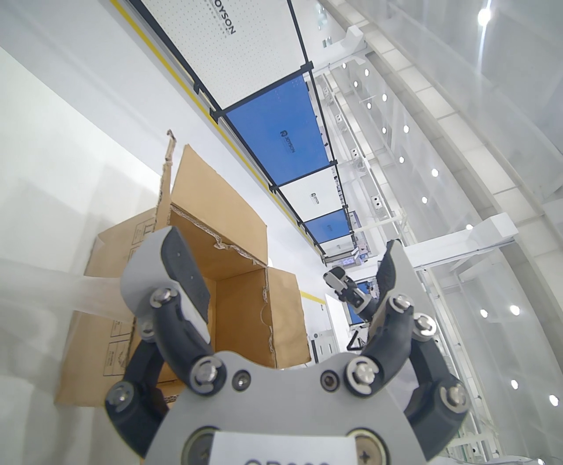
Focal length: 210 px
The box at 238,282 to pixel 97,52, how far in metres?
1.61 metres
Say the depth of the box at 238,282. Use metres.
0.54 metres
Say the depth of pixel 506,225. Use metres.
5.38 metres
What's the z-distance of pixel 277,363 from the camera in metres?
0.43 metres
